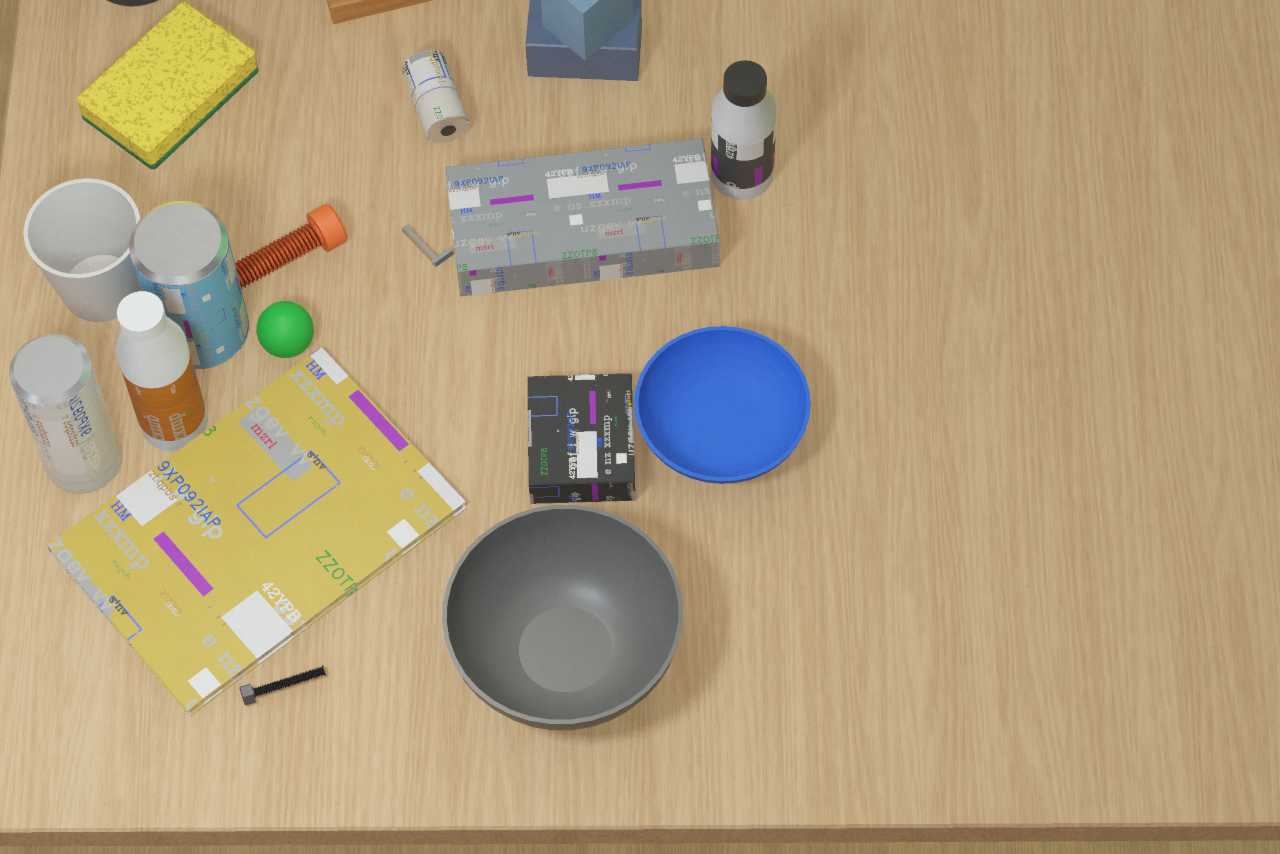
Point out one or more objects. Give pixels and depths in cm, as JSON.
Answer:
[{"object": "bowl", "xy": [722, 404], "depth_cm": 211.9}, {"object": "box", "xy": [580, 438], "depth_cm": 207.9}]

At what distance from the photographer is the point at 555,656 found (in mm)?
2031

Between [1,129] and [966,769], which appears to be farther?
[1,129]

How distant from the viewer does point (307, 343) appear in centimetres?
212.7

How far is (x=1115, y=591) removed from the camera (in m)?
2.053

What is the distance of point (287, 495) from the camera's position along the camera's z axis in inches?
82.00

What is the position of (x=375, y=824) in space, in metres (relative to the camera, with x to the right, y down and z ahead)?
(-0.170, 0.256, 1.981)

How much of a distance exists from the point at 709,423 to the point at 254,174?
0.387 m

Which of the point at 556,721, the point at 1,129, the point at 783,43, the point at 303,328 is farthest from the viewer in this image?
the point at 1,129

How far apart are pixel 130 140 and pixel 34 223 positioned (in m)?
0.122

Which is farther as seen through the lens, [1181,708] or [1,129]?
[1,129]

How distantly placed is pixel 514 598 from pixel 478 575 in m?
0.035

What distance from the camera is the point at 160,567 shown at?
2.059 meters

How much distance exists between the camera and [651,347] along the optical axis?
2145mm

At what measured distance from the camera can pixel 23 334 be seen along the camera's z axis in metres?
2.156

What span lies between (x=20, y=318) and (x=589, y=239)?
1.328ft

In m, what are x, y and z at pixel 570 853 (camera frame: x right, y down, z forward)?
(-0.064, 0.391, 2.817)

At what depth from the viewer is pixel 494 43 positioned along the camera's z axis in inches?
89.32
